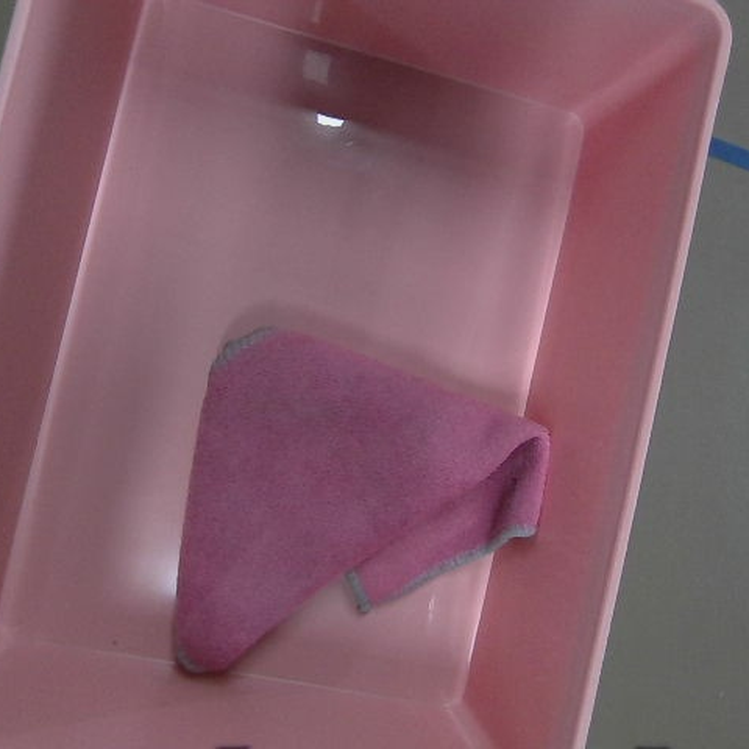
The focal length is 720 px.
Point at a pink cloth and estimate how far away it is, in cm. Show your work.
Pixel: (337, 464)
Edges: (188, 493), (508, 539)
Apparent span = √((508 - 188)² + (539 - 493)²) = 323 px
Actual span ≈ 14.7 cm
Distance = focal length × actual span / apparent span = 720 × 14.7 / 323 = 32.8 cm
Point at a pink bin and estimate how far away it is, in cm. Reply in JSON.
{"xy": [451, 191], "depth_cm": 35.7}
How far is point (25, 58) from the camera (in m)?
0.239
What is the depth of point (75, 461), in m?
0.330
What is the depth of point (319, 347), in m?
0.331
